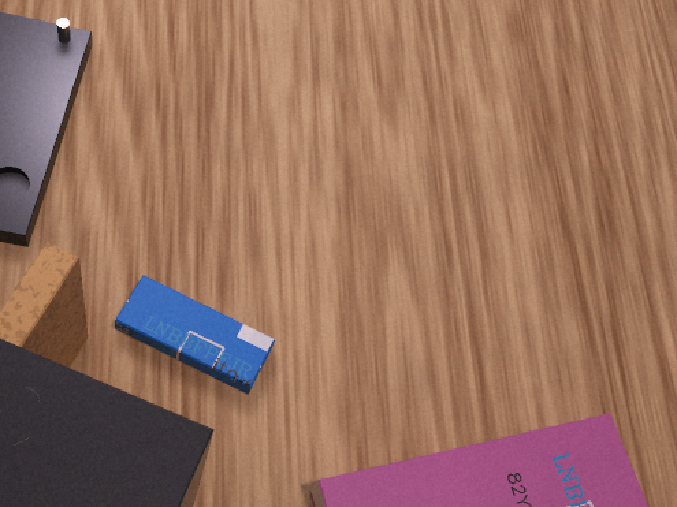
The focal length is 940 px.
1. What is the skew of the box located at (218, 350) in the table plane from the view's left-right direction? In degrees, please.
23
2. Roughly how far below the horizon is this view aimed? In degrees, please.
60
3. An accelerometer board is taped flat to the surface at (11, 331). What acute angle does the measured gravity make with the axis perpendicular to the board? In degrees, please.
0
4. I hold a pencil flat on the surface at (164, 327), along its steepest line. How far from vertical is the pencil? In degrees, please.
90
